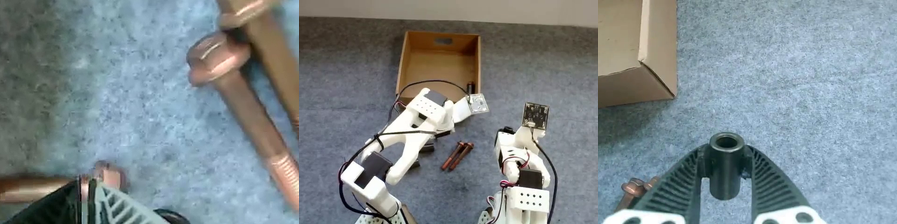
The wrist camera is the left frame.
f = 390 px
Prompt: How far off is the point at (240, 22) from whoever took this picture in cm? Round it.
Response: I'd say 11 centimetres.

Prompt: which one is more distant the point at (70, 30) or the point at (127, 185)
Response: Looks like the point at (127, 185).

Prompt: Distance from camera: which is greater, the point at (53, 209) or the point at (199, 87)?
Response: I think the point at (199, 87).

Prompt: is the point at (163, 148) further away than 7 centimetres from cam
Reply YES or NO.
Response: YES

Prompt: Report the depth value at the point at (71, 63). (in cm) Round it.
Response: It's 12 centimetres away.

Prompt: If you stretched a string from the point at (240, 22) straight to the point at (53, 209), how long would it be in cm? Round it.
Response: Straight line: 7 centimetres.

